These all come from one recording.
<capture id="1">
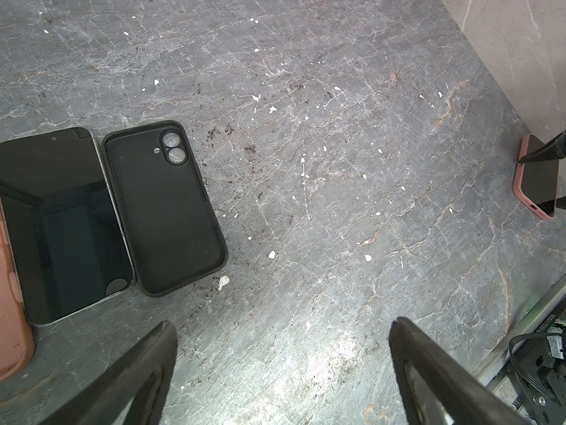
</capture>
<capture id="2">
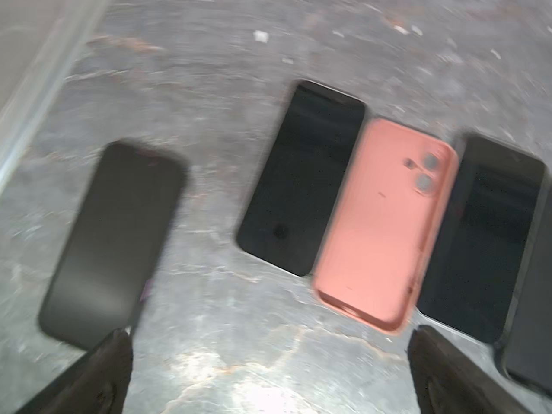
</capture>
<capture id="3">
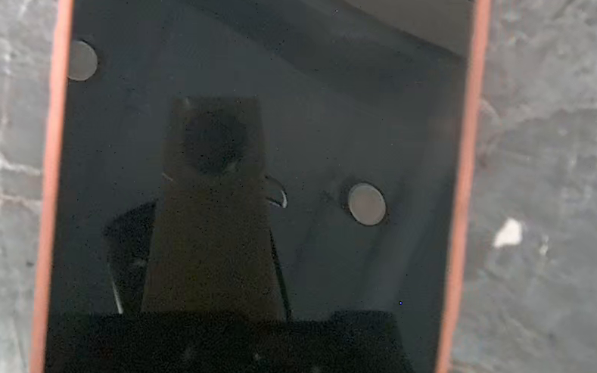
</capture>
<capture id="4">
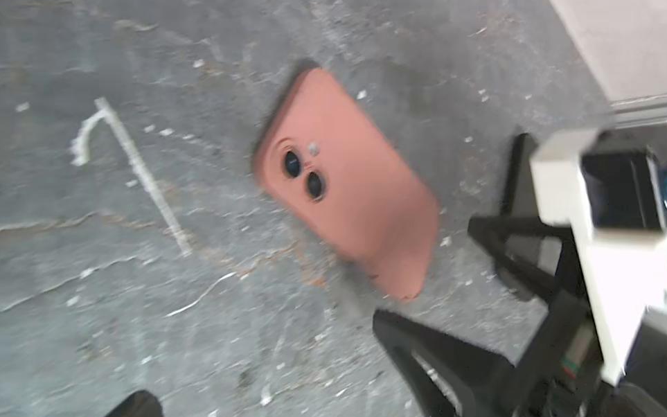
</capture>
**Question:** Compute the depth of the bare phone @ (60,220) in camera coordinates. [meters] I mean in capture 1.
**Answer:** 0.199

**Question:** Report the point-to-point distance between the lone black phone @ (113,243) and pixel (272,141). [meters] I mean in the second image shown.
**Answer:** 0.149

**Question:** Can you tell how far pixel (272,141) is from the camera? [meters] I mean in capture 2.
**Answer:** 0.242

